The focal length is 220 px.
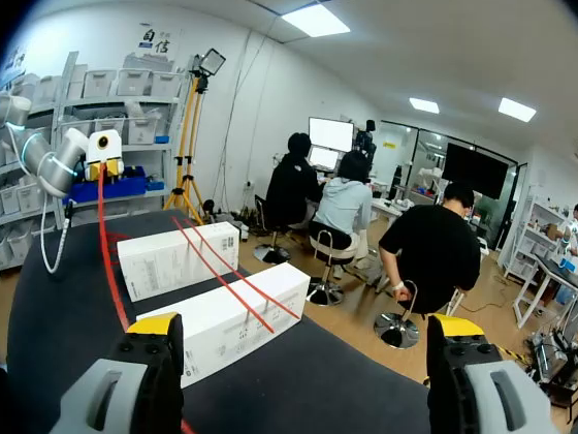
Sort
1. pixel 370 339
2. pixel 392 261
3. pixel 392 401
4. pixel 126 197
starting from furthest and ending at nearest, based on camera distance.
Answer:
pixel 126 197, pixel 370 339, pixel 392 261, pixel 392 401

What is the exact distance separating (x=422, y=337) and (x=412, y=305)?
0.57 m

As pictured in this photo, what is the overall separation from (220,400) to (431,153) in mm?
6172

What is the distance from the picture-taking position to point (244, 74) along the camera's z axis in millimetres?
2392

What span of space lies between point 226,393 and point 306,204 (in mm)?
1830

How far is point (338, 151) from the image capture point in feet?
7.97

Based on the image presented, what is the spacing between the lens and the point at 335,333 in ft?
4.28

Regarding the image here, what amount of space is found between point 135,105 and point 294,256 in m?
2.10

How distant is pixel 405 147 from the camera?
5.10 meters

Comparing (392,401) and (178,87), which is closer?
(392,401)

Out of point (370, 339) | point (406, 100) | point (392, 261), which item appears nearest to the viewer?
point (392, 261)

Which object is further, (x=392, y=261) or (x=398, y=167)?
(x=398, y=167)

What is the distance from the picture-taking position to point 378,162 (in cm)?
572.6

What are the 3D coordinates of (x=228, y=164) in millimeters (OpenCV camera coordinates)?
(-815, -698, 2793)

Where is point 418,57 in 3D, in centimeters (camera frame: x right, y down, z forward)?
(161.2, -210.4, 187.2)

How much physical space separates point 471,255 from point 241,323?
1051 mm

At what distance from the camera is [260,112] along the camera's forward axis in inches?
111.56

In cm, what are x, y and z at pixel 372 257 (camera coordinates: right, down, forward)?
(94.6, 46.5, 233.4)

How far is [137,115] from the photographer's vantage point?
1277mm

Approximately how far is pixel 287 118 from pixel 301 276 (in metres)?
3.31

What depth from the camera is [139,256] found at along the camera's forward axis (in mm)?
331

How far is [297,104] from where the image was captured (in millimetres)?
3254

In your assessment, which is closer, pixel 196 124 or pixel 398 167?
pixel 196 124
